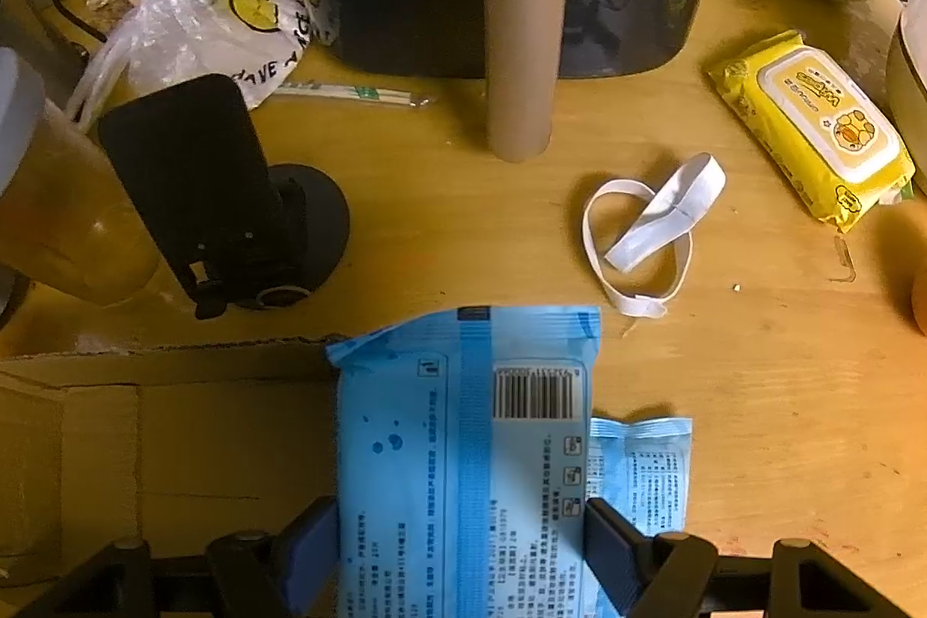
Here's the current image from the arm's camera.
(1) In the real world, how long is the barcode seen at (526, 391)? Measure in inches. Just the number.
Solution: 0.7
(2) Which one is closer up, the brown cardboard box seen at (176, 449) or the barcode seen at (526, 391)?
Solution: barcode
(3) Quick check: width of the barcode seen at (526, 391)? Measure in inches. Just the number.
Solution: 0.4
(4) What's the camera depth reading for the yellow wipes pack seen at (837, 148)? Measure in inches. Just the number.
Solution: 9.0
